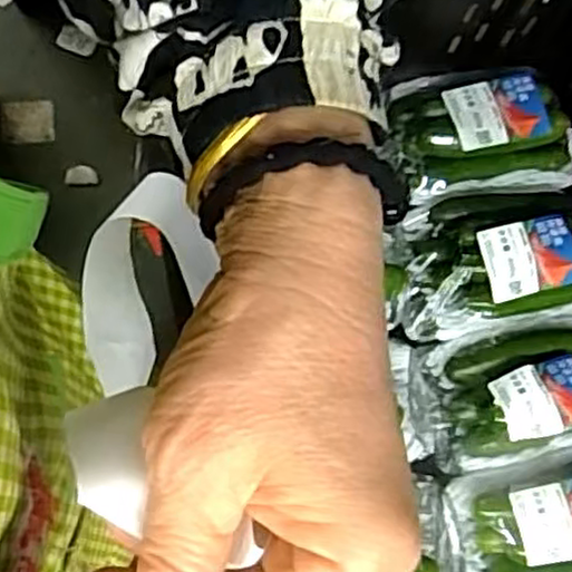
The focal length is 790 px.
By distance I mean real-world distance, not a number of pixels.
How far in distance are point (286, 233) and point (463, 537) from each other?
50.8cm

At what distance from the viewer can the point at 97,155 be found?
1356mm

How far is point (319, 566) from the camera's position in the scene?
0.180m

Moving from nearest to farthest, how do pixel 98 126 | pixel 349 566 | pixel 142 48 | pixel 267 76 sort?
pixel 349 566, pixel 267 76, pixel 142 48, pixel 98 126

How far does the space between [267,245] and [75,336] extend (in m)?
0.321

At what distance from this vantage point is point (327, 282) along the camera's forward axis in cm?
19.2

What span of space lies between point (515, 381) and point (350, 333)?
0.474 metres

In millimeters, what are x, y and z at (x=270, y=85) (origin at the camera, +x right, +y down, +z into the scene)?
(-4, -51, 209)

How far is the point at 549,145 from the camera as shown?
71.5cm

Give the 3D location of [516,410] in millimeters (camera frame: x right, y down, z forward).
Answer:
(181, 99, 626)

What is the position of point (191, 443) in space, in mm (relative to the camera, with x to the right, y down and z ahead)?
(-22, 37, 183)

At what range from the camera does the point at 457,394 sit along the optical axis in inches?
26.31

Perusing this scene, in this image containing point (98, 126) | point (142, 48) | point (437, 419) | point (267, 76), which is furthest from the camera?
point (98, 126)

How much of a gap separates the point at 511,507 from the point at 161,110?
0.477 m

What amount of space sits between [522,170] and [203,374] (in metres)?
0.586

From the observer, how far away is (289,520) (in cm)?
18.5

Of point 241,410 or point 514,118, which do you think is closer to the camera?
point 241,410

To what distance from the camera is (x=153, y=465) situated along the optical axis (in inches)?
7.42

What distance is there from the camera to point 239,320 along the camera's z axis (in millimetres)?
190

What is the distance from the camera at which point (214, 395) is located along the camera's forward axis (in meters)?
0.184

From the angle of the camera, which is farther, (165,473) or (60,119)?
(60,119)

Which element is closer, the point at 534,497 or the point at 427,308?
the point at 534,497

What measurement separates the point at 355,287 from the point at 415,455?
482 millimetres
